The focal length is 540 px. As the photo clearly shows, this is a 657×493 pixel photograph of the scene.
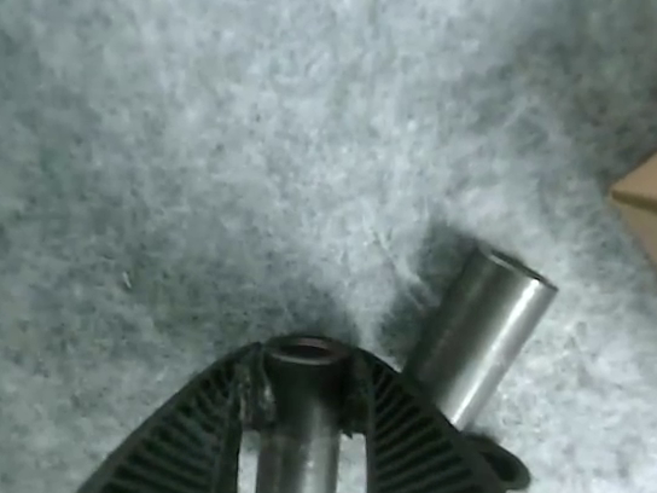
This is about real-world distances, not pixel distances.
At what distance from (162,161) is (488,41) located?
0.069 meters

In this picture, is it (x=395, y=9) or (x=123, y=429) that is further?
(x=123, y=429)

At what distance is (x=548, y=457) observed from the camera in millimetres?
122

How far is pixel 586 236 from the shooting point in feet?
0.364

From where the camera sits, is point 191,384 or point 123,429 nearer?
point 191,384

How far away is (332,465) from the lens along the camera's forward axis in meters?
0.109

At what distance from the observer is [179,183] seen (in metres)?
0.116

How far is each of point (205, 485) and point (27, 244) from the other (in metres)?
0.073

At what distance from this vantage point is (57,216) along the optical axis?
0.120m

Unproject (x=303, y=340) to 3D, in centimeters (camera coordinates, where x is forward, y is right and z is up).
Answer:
(11.6, -0.5, -2.0)

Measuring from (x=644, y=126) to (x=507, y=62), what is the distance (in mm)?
29

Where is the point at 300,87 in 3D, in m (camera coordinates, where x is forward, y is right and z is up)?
(0.110, -0.006, 0.032)

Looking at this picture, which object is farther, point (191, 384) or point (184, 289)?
point (184, 289)

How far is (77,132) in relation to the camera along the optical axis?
4.54 inches

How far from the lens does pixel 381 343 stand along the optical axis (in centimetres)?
11.9

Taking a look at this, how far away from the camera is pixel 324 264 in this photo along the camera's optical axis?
11.7 cm

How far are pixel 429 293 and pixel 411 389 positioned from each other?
2.2 cm

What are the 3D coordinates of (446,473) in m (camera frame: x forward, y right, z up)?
(0.083, 0.018, -0.035)

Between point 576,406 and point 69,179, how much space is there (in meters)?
0.120

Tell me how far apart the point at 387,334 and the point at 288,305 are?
2.3 centimetres

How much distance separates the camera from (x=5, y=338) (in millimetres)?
127
